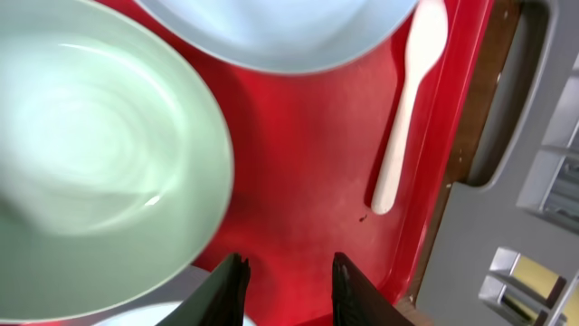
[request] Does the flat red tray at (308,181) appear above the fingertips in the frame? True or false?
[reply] true
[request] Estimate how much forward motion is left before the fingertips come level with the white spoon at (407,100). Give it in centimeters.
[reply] 13.0 centimeters
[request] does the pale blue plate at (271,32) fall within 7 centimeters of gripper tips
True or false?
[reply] false
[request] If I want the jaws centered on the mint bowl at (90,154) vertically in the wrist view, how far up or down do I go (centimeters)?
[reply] up 1.6 centimeters
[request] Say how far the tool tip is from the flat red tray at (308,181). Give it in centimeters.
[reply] 10.5 centimeters
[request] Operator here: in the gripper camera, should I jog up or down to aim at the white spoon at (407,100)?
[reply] up
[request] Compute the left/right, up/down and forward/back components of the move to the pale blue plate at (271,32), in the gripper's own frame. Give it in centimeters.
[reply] left 0.9 centimeters / up 6.7 centimeters / forward 9.3 centimeters
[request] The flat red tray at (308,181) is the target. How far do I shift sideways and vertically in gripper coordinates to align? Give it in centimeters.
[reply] right 1.3 centimeters / down 2.5 centimeters
